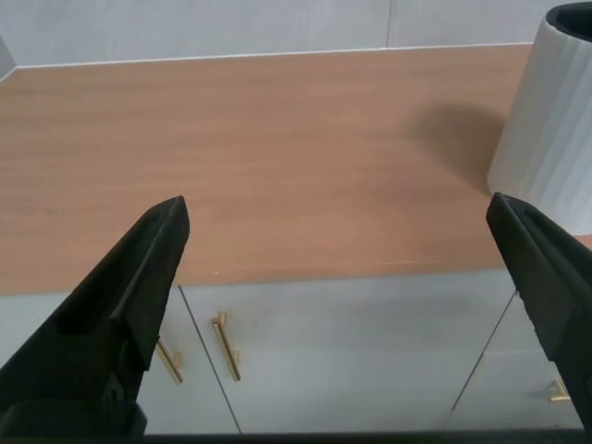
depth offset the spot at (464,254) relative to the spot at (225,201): -0.086m
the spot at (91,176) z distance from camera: 0.551m
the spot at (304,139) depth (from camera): 0.587m
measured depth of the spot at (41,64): 0.860m
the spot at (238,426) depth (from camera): 0.746m
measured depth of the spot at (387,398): 0.687m
